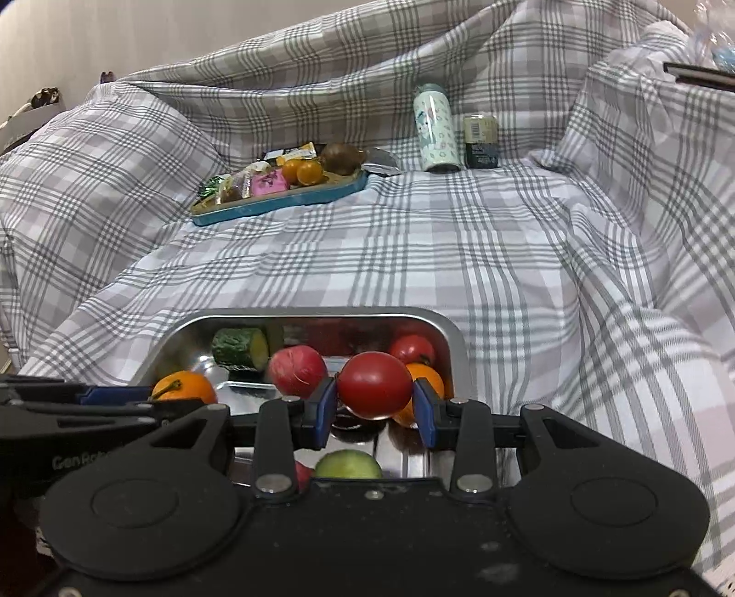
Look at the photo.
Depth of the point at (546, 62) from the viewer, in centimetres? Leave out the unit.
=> 40.5
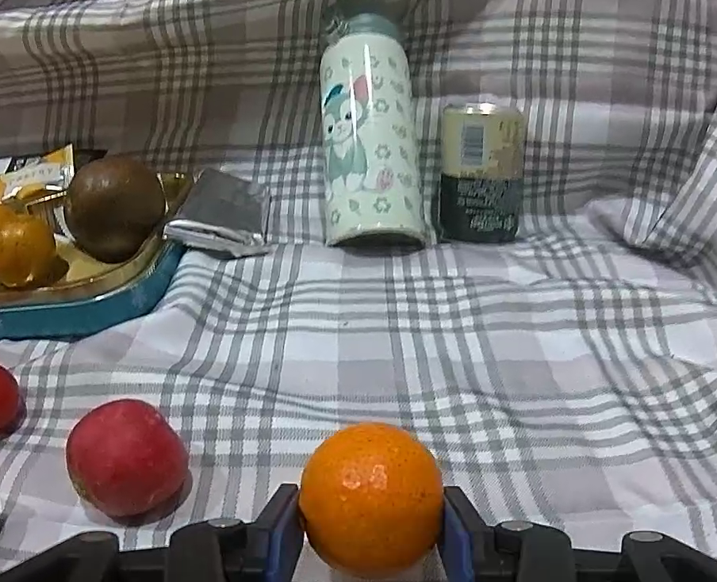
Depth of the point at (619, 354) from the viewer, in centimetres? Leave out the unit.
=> 27.3
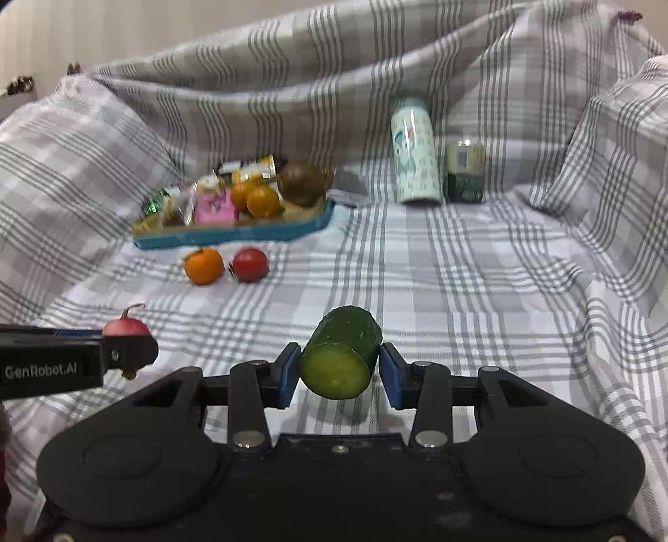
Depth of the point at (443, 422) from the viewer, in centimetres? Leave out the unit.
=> 6.3
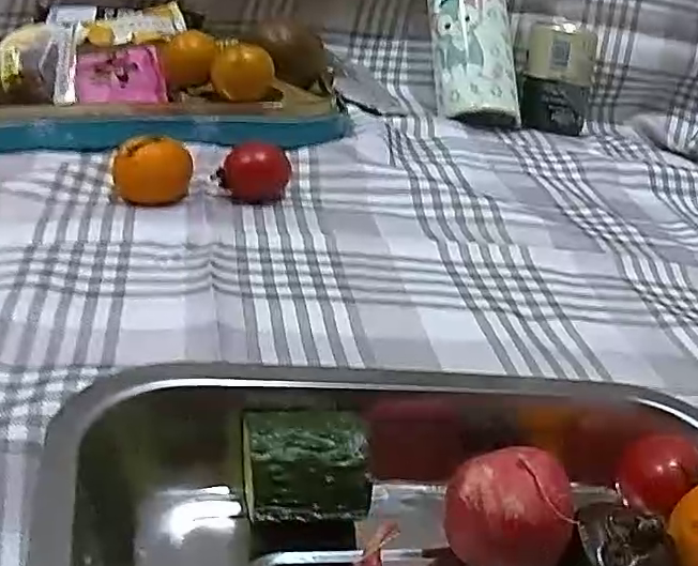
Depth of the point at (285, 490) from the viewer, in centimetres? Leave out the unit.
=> 23.4
